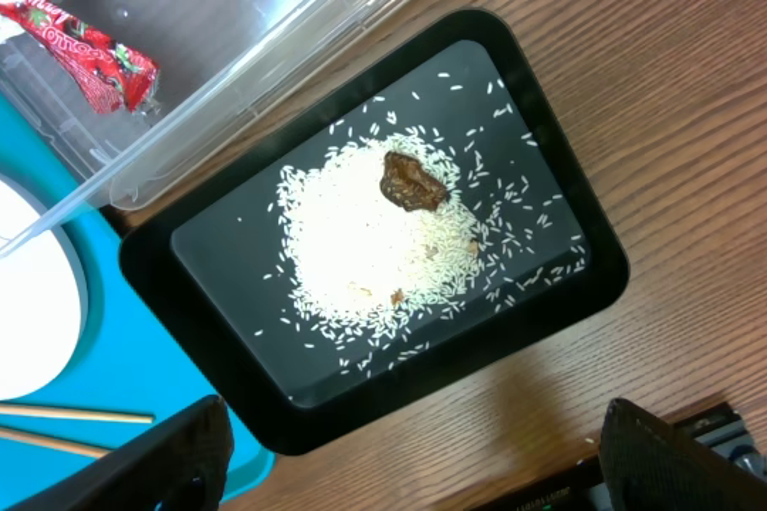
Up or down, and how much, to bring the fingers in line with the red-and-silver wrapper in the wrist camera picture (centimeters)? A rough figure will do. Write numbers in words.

Up six centimetres

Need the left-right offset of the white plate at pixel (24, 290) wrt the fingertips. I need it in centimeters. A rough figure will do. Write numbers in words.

Left twenty-nine centimetres

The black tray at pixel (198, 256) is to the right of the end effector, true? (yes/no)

No

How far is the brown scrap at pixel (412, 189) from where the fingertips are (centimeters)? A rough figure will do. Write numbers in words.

Twenty centimetres

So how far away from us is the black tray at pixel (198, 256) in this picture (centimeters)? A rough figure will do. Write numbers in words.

Thirty-two centimetres

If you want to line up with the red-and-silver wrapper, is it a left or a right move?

Left

